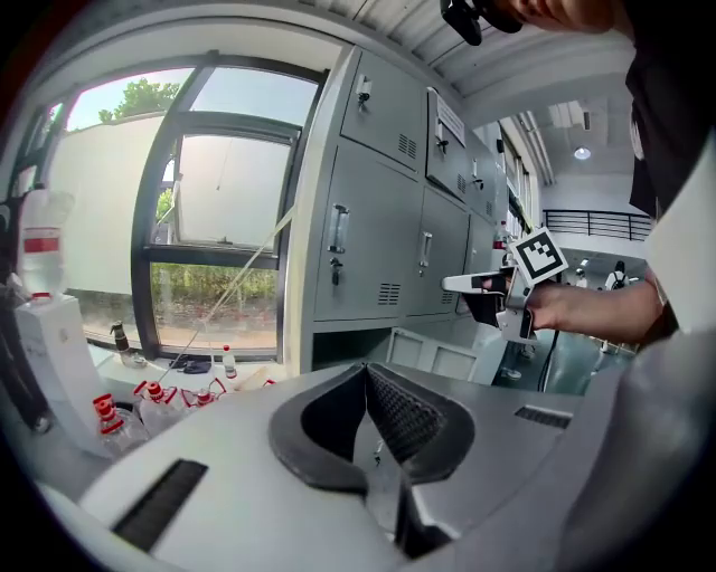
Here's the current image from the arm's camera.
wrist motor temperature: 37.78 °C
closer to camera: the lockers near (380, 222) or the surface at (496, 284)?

The surface at (496, 284).

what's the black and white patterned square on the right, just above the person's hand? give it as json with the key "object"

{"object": "square fiducial marker"}

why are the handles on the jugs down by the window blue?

they're actually red, not blue.

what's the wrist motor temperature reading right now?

37.78 °C

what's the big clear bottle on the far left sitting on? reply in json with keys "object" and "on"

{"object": "big clear bottle", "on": "white stand"}

